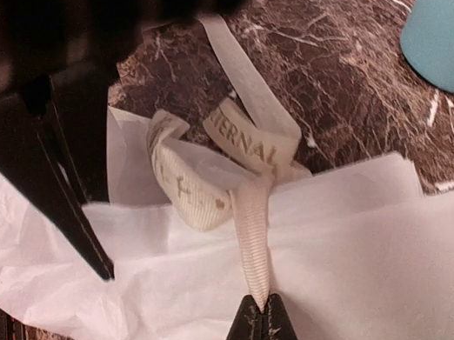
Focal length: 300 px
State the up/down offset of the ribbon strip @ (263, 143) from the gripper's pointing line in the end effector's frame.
Up: 0.6 inches
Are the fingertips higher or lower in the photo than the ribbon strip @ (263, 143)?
Lower
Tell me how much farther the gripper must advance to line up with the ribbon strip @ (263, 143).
4.2 inches
